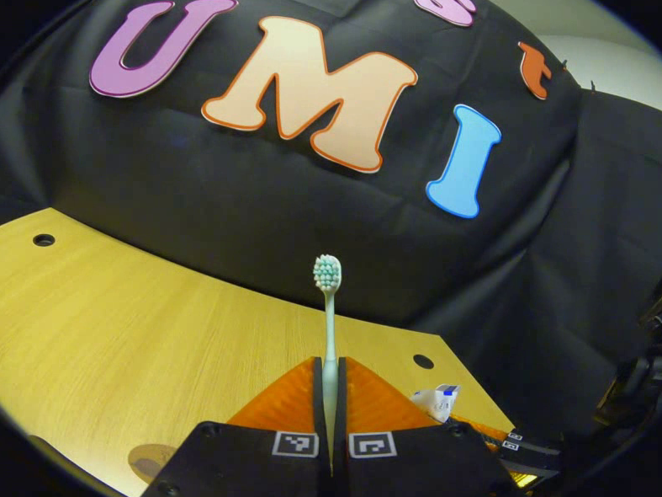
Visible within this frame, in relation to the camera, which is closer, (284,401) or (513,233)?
(284,401)

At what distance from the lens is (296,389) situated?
0.103 m

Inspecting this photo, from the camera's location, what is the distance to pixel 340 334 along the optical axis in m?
0.491

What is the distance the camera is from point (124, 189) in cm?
41.2

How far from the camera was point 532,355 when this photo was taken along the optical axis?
1.618 feet

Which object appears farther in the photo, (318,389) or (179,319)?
(179,319)

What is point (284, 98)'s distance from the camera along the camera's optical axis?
1.338 feet

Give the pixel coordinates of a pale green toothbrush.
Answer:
[328,309]

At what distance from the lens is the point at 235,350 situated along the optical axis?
1.138 ft

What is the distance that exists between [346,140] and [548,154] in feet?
1.824

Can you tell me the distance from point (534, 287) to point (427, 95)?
0.585 m

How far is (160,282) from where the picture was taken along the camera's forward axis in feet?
1.343

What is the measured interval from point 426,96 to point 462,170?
194mm

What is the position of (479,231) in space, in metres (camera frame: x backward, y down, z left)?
(-0.563, -0.046, -0.349)

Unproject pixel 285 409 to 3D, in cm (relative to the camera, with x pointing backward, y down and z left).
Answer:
(-8.6, 7.1, 1.8)

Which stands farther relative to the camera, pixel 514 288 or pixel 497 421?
pixel 514 288

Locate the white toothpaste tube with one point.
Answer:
(437, 400)

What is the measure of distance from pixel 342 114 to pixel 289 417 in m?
0.500

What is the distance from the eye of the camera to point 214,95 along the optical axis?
1.243 ft
